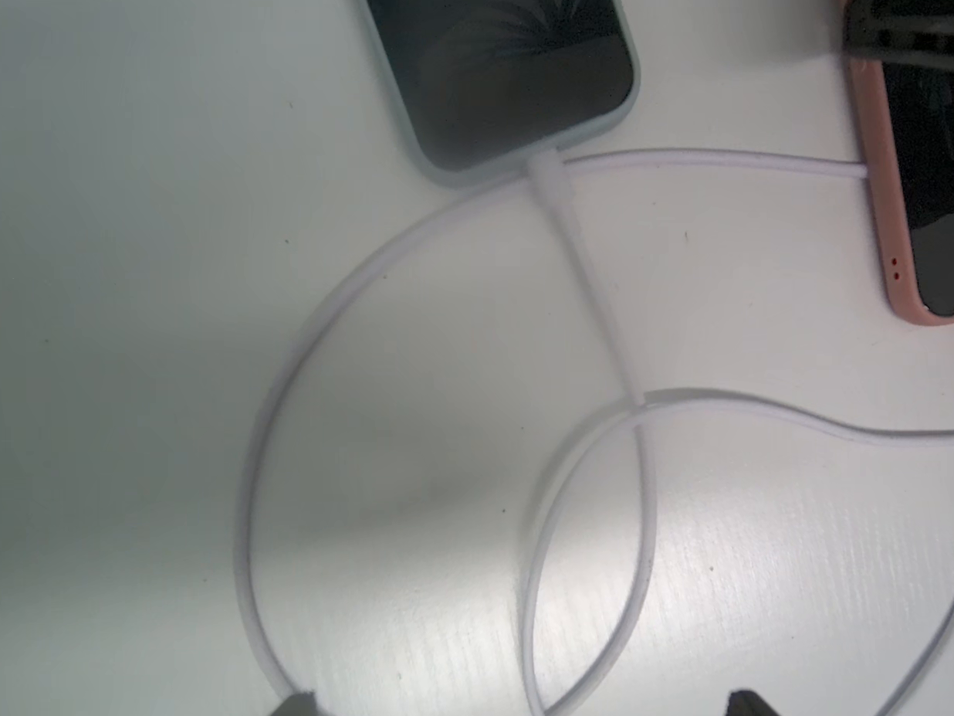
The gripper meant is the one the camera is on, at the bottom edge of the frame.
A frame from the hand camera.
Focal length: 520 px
### The teal-cased phone at x=494, y=55, left or right of the fingertips, and how much?
0.7 centimetres to the left

### Give the vertical distance between the gripper's pointing direction and the teal-cased phone at x=494, y=55 in the hand-mounted camera view.
10.9 centimetres up

### how far forward along the gripper's pointing direction is the teal-cased phone at x=494, y=55 relative to the finger tips
12.1 centimetres

